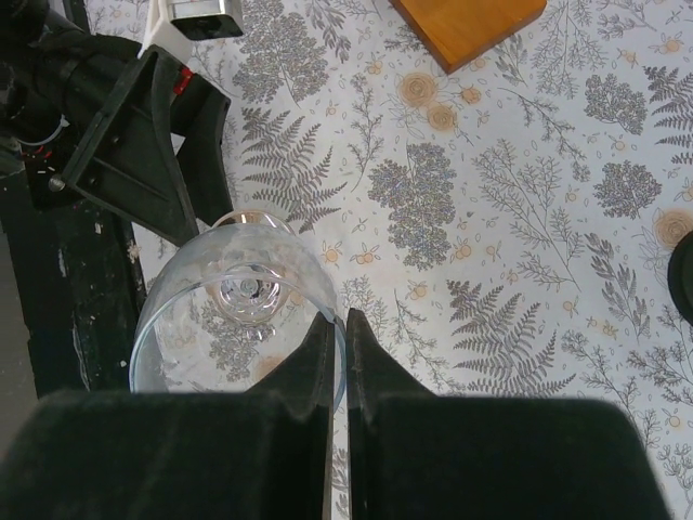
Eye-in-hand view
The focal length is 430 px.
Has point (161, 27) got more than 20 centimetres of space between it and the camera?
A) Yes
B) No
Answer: A
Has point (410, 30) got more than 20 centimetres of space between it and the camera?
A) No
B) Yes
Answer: B
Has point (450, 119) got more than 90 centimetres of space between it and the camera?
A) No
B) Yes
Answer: A
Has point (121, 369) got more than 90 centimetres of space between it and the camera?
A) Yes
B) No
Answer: B
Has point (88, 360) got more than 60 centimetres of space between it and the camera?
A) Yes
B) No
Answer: B
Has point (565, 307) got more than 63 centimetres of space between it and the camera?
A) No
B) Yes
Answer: A
